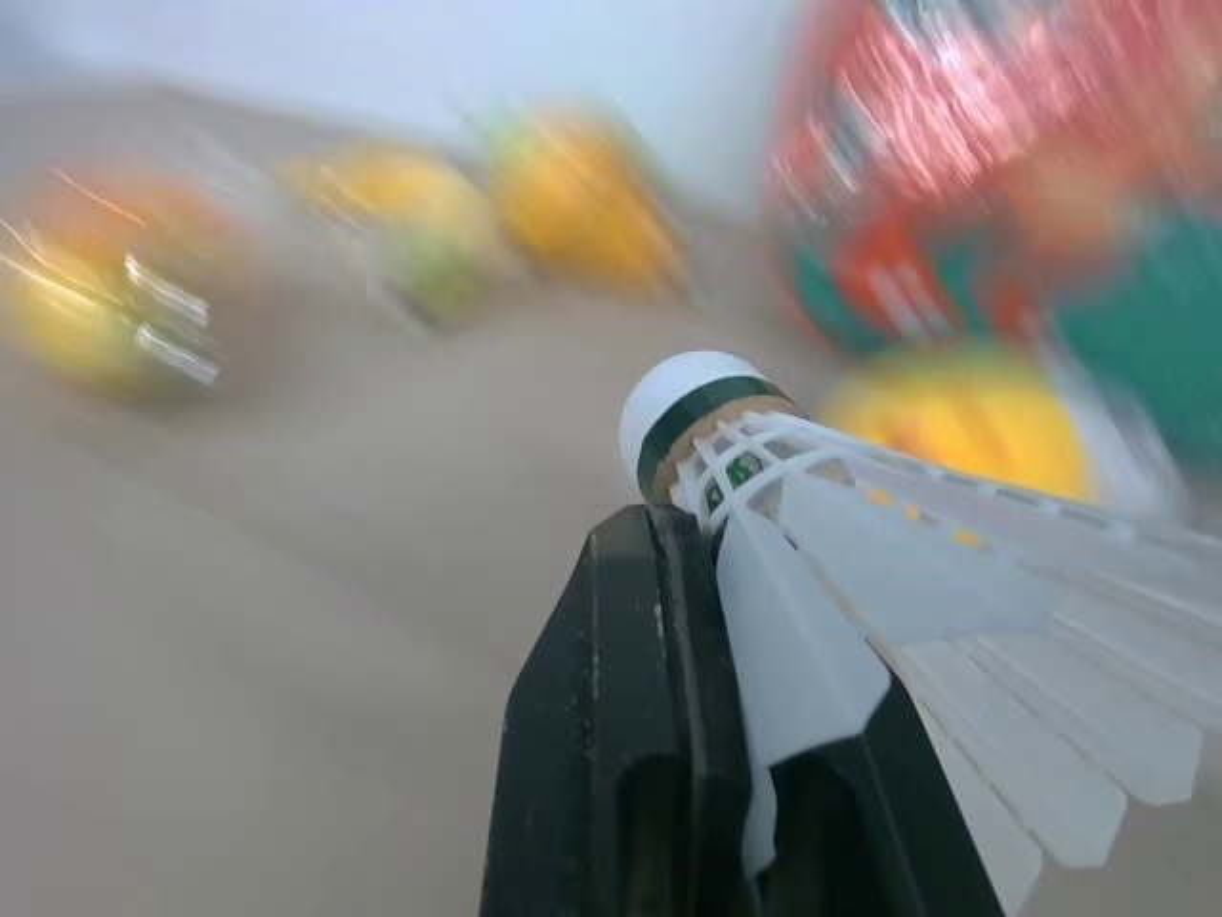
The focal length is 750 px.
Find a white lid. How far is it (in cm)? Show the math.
Location: (680, 373)
Opposite edges: (618, 445), (731, 356)
Span in pixels = sqrt((731 - 618)^2 + (445 - 356)^2) = 144 px
Physical span ≈ 2.3 cm
Distance from the camera = focal length * physical span / span in pixels = 750 * 2.3 / 144 = 12.0 cm
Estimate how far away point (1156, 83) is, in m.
0.223
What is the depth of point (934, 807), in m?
0.057
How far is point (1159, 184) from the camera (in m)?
0.225
